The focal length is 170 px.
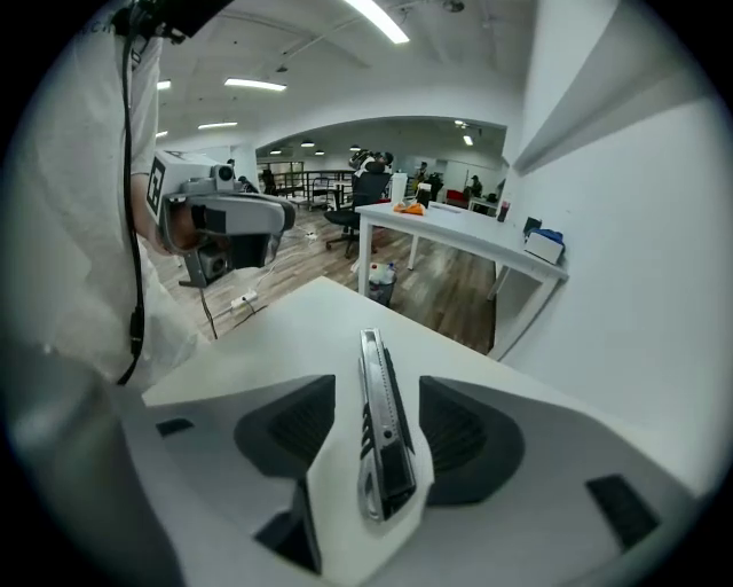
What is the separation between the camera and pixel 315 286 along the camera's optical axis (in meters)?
0.276

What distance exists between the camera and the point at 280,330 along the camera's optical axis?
193 millimetres

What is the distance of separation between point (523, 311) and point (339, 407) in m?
0.867

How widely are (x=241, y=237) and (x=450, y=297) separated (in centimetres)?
167.3

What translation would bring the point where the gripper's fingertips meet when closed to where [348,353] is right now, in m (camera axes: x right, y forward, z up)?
(-0.017, 0.071, -0.014)

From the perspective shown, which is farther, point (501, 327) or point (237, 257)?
point (501, 327)

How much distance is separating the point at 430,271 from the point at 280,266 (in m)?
1.761

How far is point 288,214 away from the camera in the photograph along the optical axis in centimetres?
13.1

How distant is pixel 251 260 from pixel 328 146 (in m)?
6.902

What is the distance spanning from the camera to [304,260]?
198.7 centimetres

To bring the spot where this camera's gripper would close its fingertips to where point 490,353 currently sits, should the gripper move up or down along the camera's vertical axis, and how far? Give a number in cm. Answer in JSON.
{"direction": "down", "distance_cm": 30.4}

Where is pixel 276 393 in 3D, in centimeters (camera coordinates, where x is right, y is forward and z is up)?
(-4.0, 6.2, -4.4)

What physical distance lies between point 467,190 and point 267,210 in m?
6.005

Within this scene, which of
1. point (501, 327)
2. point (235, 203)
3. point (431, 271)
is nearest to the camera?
point (235, 203)

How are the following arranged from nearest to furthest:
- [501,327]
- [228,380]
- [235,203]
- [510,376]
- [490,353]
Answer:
[235,203] → [228,380] → [510,376] → [490,353] → [501,327]

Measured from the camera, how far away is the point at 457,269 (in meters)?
2.023

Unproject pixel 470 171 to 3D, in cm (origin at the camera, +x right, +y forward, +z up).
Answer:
(289.8, 406.0, 350.3)

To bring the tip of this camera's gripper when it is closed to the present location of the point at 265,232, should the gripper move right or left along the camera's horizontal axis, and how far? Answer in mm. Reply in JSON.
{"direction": "left", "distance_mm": 82}

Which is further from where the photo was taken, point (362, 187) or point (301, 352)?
point (362, 187)

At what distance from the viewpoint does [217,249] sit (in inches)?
6.20

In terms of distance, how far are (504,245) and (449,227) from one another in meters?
0.241

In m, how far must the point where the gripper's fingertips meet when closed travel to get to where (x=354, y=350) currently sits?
0.076

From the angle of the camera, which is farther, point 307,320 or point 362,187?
point 362,187

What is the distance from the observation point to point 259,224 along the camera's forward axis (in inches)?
4.83

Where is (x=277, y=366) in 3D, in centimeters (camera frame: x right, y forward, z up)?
(-9.6, 15.6, -7.8)

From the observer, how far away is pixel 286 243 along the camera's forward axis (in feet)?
7.872

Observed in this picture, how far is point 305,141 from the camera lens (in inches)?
179.24
